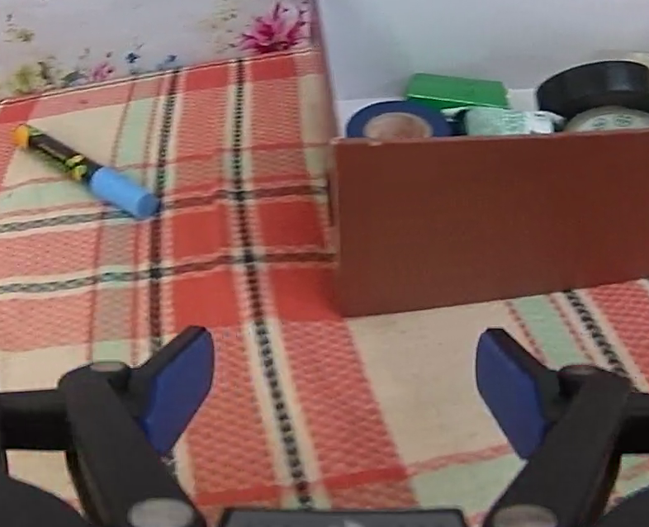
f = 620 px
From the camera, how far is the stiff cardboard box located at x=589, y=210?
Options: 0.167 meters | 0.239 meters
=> 0.239 meters
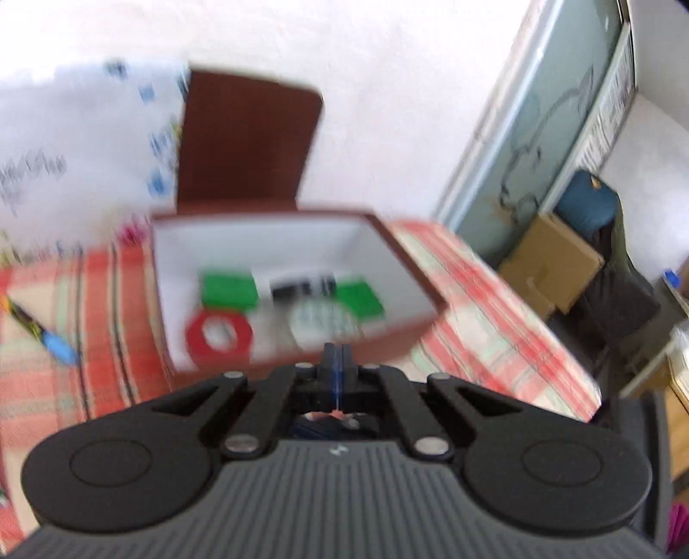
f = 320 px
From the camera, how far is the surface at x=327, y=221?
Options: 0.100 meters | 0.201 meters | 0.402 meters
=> 0.402 meters
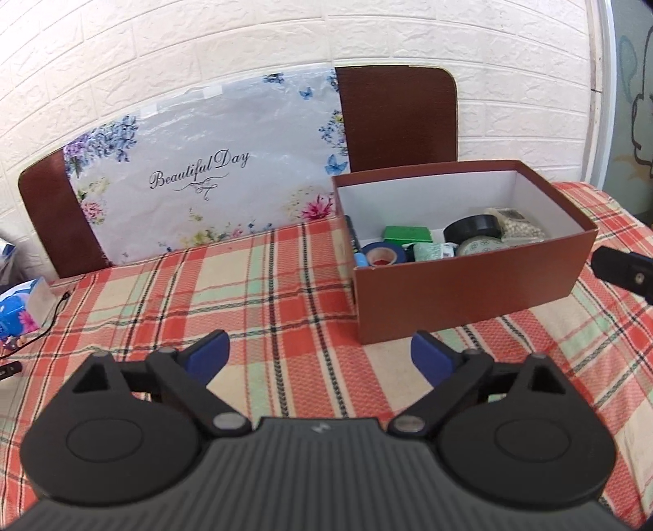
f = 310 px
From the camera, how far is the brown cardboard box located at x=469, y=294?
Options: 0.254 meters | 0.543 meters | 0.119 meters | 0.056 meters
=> 0.254 meters
